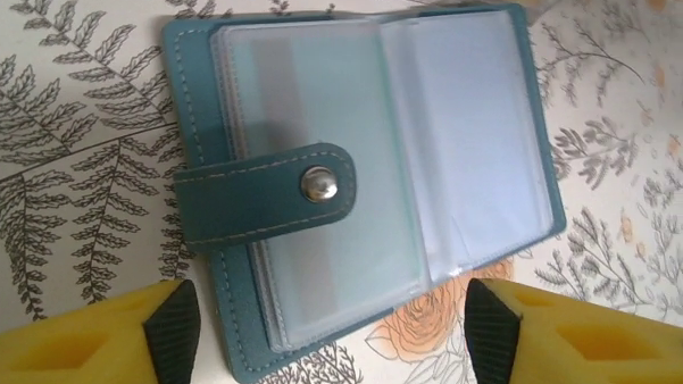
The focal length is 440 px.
### Could you work out how far sideways the hand needs to shift to line up with the teal strap?
A: right by 2 centimeters B: left by 2 centimeters
B

### How far is the round metal snap in front of your fingers, counting only the gripper's forward direction?
A: 6 centimeters B: 3 centimeters
B

### how far up or down should you move the gripper, in its own frame, to line up on the round metal snap?
Up by 1 centimeter.

### how far till the fingertips are even with the card holder at (416, 106)
A: 4 centimeters B: 8 centimeters
B

